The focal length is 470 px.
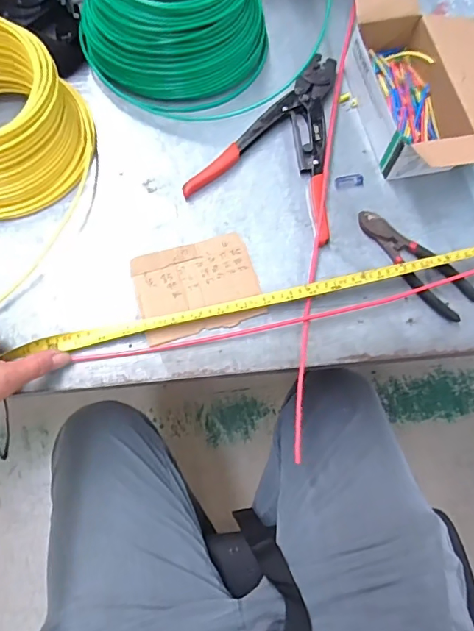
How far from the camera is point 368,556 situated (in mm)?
519

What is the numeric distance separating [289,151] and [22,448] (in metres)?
0.861

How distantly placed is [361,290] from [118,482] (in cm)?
36.3

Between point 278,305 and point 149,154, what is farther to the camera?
point 149,154

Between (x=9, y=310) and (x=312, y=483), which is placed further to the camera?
(x=312, y=483)

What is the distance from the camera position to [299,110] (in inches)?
23.33

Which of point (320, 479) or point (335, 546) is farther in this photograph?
point (320, 479)

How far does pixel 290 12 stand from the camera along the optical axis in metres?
0.648

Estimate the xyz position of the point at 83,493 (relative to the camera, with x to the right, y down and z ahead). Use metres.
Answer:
(-0.179, 0.207, 0.552)

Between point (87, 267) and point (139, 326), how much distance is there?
0.096 meters

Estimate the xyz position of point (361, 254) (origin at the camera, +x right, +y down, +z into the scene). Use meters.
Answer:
(0.143, -0.071, 0.547)

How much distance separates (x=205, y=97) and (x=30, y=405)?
31.12 inches

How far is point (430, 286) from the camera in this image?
526mm

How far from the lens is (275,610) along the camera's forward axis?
1.628 ft

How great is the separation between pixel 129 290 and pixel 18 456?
0.711 metres

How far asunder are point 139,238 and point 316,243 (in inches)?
7.96

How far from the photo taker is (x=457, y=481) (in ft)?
3.533

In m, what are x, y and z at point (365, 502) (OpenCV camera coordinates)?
(0.151, 0.220, 0.559)

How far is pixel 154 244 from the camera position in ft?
1.761

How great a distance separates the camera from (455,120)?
1.794ft

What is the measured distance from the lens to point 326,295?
0.527 m
